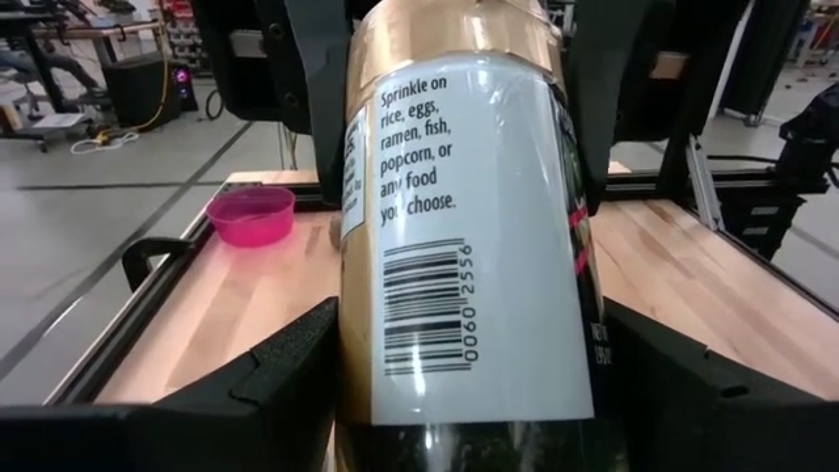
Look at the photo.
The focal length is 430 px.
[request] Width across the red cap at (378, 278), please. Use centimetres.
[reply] not visible
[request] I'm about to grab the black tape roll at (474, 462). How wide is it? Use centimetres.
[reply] no black tape roll visible
